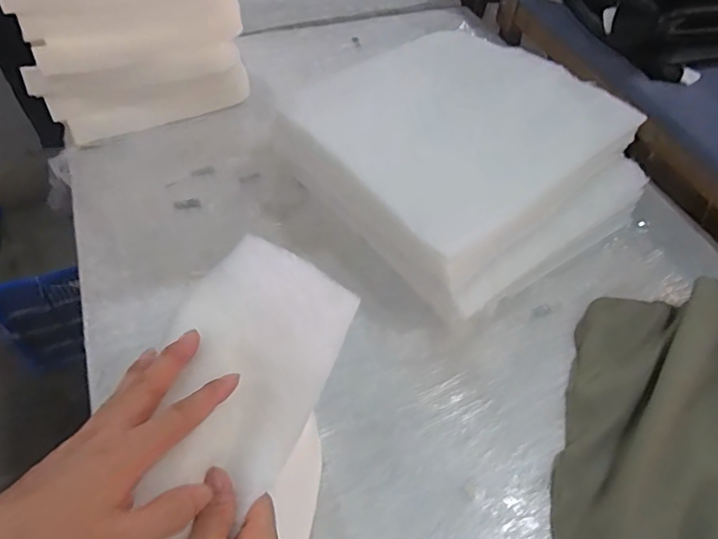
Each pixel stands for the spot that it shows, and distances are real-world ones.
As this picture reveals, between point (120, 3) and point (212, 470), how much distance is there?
983 mm

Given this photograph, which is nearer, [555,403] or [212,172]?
[555,403]

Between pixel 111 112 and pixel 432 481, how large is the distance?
99.4cm

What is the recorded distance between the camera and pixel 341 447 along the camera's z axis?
2.551ft

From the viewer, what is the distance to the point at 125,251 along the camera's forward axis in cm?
97.2

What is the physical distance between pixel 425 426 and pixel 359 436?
0.332ft

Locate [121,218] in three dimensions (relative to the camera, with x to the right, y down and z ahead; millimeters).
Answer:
(-459, -98, 1026)

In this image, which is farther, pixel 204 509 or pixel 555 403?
pixel 555 403

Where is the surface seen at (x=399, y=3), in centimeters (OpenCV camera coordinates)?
(12.5, -82.5, 164.7)

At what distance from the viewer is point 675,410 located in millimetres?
781

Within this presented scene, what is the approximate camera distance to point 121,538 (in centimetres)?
30.8

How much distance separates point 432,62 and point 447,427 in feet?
2.332

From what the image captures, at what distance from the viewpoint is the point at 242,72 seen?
120.8 centimetres

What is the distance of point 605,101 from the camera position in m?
1.028

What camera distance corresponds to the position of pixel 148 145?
3.854 ft

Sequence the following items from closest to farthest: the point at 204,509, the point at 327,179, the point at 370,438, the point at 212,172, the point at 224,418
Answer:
the point at 204,509 → the point at 224,418 → the point at 370,438 → the point at 327,179 → the point at 212,172

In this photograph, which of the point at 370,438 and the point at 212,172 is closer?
the point at 370,438

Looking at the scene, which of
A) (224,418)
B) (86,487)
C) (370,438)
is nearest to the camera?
(86,487)

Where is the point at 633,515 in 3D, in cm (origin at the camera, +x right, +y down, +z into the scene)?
(35.4, 31.7, 68.4)

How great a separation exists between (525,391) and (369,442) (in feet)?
0.857

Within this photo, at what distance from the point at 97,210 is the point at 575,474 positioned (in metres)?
0.952

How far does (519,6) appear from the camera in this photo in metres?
1.572

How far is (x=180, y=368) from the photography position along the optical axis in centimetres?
39.8
